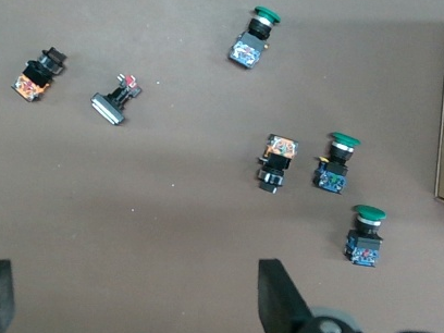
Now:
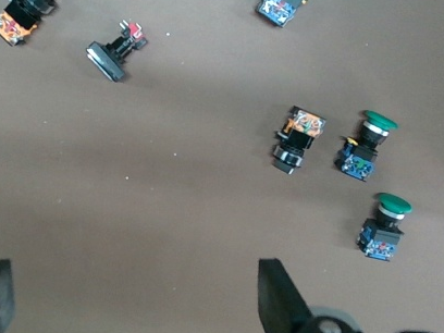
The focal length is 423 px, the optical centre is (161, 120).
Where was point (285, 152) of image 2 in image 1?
[268, 174]
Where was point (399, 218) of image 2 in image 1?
[377, 224]
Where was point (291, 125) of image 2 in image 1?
[269, 150]
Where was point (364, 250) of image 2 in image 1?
[350, 259]
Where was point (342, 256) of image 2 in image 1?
[332, 266]
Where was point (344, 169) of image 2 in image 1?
[320, 184]
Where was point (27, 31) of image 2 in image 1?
[41, 88]
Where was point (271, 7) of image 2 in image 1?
[240, 53]
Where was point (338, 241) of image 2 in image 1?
[327, 253]
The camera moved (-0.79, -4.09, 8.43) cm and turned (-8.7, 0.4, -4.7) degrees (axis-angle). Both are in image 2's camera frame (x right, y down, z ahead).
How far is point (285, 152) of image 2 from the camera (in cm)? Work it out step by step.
Same point in image 1: (268, 174)
Lens distortion: small
With the camera's turn undone = (268, 174) rotated by (8.7, -0.4, 4.7) degrees = (262, 118)
Disparity in y = 118 - 152 = -34 px
Pixels from centre = 118 - 120 = -2 px
Depth = (focal length × move down - pixels from centre × move ahead) / disparity = (423 × (-4.09) - (-2) × 8.43) / (-34) = (-1730.07 - (-16.86)) / (-34) = -1713.21 / (-34) = 50.4 cm
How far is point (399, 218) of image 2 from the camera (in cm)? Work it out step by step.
Same point in image 1: (377, 224)
Lens distortion: small
With the camera's turn undone = (377, 224) rotated by (8.7, -0.4, 4.7) degrees = (361, 174)
Disparity in y = 174 - 218 = -44 px
Pixels from centre = 174 - 120 = 54 px
Depth = (focal length × move down - pixels from centre × move ahead) / disparity = (423 × (-4.09) - 54 × 8.43) / (-44) = (-1730.07 - 455.22) / (-44) = -2185.29 / (-44) = 49.7 cm
